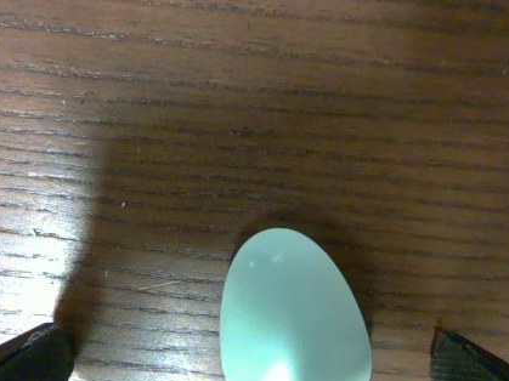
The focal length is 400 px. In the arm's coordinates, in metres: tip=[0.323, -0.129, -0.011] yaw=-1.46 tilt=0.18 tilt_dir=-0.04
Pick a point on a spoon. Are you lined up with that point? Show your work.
Spoon: pixel (294, 339)
Going straight down, the gripper lands at: (243, 361)
Offset right in the image ≈ 0.011 m
Offset up in the image ≈ 0.009 m
Image right, in the arm's axes = (cos(yaw), sin(yaw)) = (cos(-1.46), sin(-1.46)) = (0.111, -0.994)
Image up, in the arm's axes = (-sin(yaw), cos(yaw)) = (0.994, 0.111)
Move = offset right × image right + offset up × image up = 0.011 × (0.111, -0.994) + 0.009 × (0.994, 0.111) = (0.010, -0.010) m
Goal = tip + move = (0.323, -0.129) + (0.010, -0.010) = (0.333, -0.139) m
Distance to move = √(0.010² + (-0.010)²) = 0.014 m
Lined up (within 0.02 m)? 0.014 < 0.02, so yes
